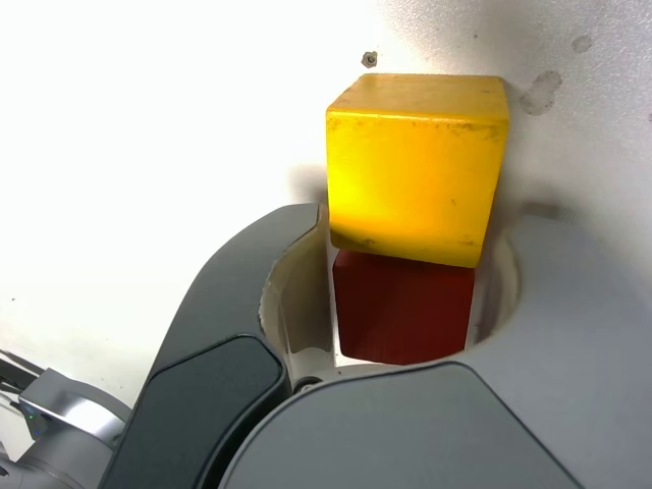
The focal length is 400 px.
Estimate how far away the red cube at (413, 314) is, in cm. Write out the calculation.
Physical span ≈ 3.8 cm
Edges: (337, 303), (468, 322)
Span in pixels = √((468 - 337)² + (322 - 303)²) = 132 px
Depth = focal length × physical span / span in pixels = 400 × 3.8 / 132 = 11.5 cm
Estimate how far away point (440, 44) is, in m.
0.111
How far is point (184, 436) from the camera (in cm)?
6.0
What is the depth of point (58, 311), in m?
0.272
